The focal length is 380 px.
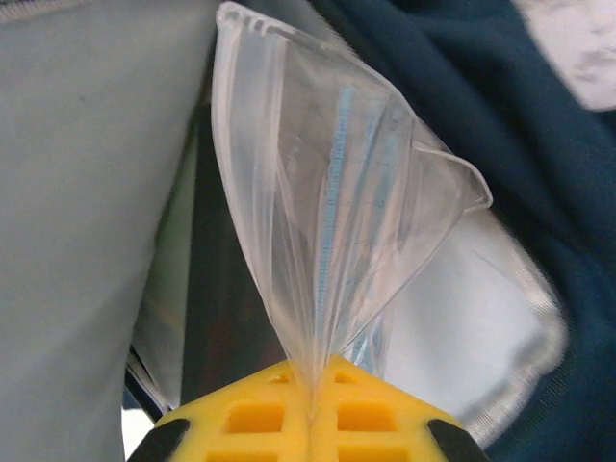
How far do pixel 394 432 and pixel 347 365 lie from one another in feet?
0.089

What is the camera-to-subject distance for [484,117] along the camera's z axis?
149 mm

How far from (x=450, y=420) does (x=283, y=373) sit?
35 mm

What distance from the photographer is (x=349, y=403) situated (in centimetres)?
7.1

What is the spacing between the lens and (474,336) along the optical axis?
0.567 ft

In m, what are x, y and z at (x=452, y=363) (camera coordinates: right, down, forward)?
(0.067, 0.063, 0.176)

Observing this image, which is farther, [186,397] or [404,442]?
[186,397]

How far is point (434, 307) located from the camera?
0.581 feet

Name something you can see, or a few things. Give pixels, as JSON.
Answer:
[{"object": "clear packet", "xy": [322, 202]}]

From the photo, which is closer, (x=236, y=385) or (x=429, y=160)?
(x=236, y=385)

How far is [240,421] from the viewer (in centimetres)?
7.2

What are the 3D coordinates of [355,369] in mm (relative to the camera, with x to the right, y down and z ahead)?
(10, 31, 84)

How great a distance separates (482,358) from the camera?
17.1 centimetres

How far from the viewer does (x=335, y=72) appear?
6.12 inches

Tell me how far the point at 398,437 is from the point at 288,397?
22 mm

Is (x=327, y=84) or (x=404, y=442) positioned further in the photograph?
(x=327, y=84)

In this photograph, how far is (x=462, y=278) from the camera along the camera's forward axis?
17.2cm
